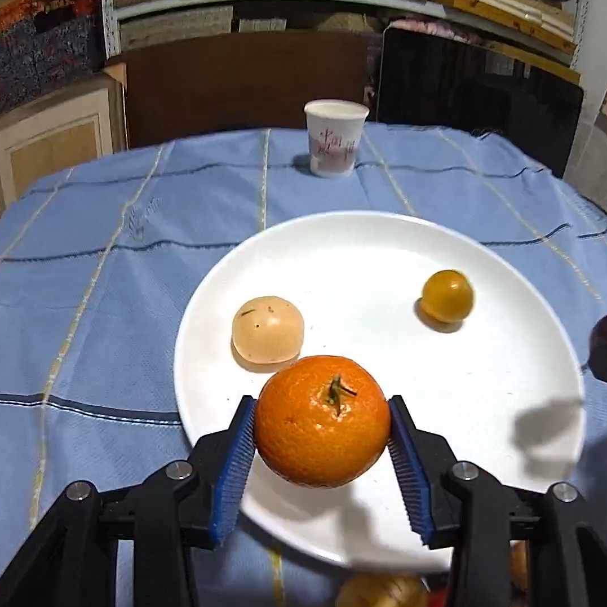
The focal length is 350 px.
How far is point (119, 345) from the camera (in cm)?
21.7
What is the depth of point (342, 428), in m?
0.099
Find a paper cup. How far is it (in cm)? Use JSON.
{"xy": [333, 122], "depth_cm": 33.0}
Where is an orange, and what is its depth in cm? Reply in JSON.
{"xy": [320, 422], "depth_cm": 10.0}
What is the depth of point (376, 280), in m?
0.261
